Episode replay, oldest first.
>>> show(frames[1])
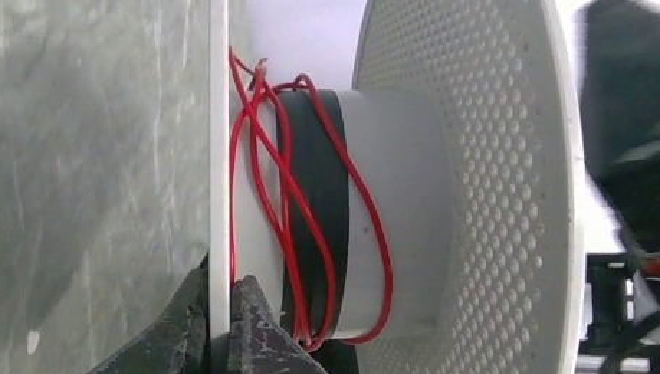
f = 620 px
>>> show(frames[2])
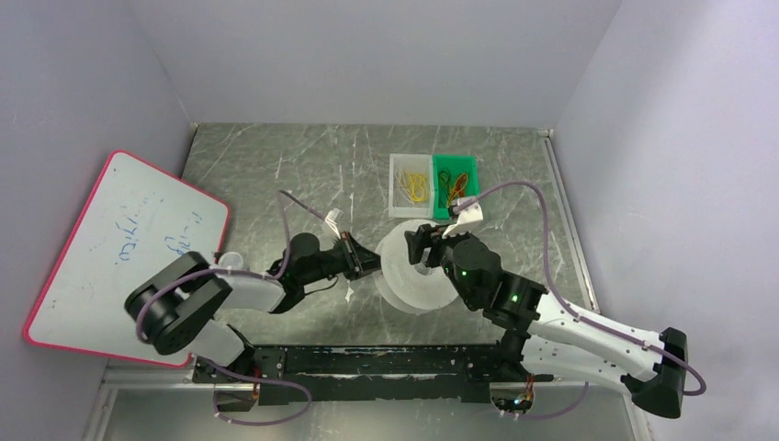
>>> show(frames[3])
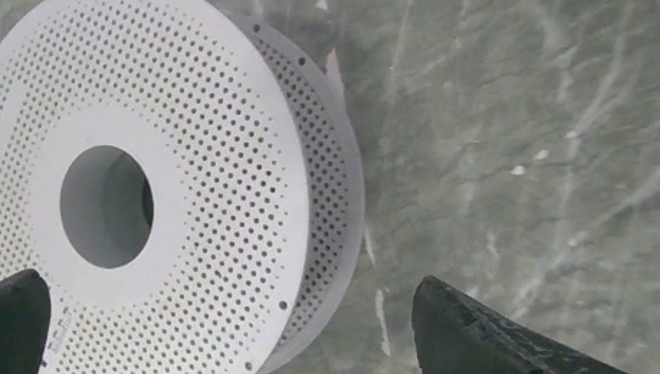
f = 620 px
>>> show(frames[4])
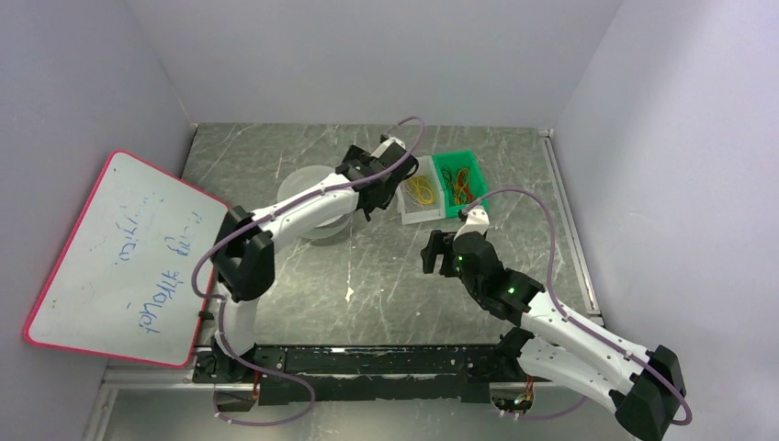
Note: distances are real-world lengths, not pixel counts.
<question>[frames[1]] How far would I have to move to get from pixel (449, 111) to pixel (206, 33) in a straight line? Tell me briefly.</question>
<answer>Roughly 14.0 inches.</answer>
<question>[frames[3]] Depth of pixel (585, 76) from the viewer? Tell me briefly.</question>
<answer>Somewhere near 10.1 inches.</answer>
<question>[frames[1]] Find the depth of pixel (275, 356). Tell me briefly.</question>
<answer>About 3.6 inches.</answer>
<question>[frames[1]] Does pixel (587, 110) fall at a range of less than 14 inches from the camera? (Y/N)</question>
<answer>Y</answer>
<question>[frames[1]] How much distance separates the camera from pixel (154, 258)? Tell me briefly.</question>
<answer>About 15.1 inches from the camera.</answer>
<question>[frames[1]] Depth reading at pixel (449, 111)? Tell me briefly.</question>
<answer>Its depth is about 7.1 inches.</answer>
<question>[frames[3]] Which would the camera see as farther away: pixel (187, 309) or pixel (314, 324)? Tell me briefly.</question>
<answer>Pixel (314, 324) lies farther out.</answer>
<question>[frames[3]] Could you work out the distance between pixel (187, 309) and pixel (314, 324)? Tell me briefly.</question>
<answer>That's roughly 2.8 inches.</answer>
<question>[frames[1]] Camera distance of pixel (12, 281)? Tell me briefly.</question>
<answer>9.7 inches or so.</answer>
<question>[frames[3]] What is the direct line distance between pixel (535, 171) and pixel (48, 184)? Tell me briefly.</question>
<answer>I'd say 8.5 inches.</answer>
